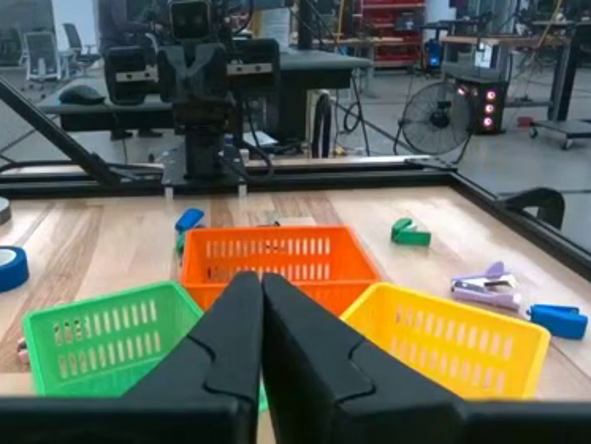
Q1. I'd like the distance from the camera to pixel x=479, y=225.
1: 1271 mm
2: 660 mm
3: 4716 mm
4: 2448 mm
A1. 2: 660 mm

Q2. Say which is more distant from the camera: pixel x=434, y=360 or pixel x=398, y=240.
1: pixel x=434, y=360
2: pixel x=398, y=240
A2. 2: pixel x=398, y=240

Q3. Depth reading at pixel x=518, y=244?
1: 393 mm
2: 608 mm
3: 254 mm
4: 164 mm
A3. 2: 608 mm

